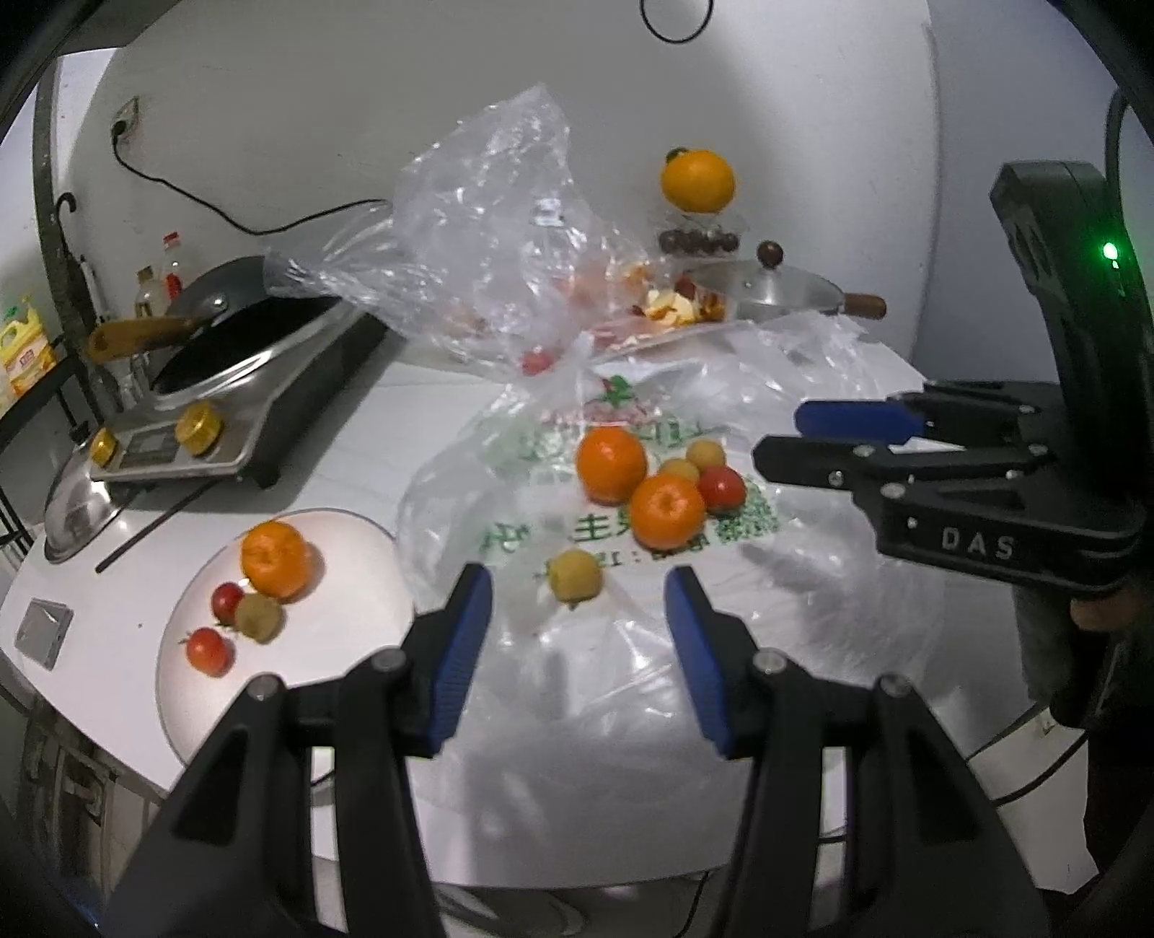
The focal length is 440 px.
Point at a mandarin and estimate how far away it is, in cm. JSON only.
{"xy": [274, 559], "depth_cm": 19.8}
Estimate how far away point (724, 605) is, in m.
0.20
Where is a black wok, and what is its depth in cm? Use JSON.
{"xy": [238, 339], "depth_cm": 34.9}
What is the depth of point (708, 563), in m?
0.23
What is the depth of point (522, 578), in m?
0.23
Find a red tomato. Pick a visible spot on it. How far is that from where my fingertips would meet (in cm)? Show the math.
Where the fingertips would meet: at (574, 581), depth ≈ 13.1 cm
Red tomato: at (721, 487), depth ≈ 24.4 cm
Forward = object depth − fingertip depth = 24.4 − 13.1 = 11.3 cm
Right of the fingertips ≈ 8.4 cm
Down from the fingertips ≈ -2.3 cm
Total distance = √(forward² + right² + down²) = √(11.3² + 8.4² + (-2.3)²) = 14.3 cm
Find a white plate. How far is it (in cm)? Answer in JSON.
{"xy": [346, 635], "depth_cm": 19.8}
